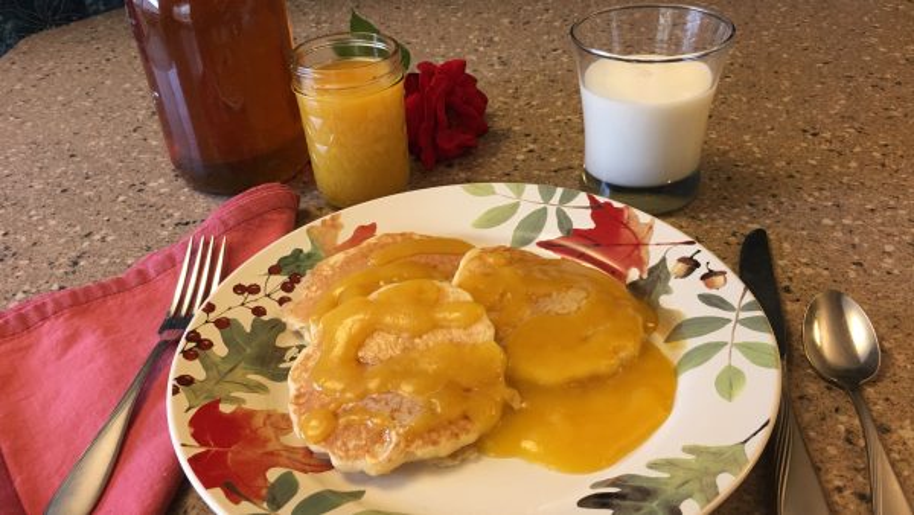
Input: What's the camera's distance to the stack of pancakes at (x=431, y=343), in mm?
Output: 518 millimetres.
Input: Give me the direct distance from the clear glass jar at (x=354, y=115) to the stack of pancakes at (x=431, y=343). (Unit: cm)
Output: 19.1 centimetres.
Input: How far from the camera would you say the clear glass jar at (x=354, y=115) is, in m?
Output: 0.662 metres.
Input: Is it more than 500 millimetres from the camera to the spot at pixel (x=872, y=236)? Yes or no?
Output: Yes.
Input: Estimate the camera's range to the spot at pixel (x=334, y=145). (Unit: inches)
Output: 26.4 inches.
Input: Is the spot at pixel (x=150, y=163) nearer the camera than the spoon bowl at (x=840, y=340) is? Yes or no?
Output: No.
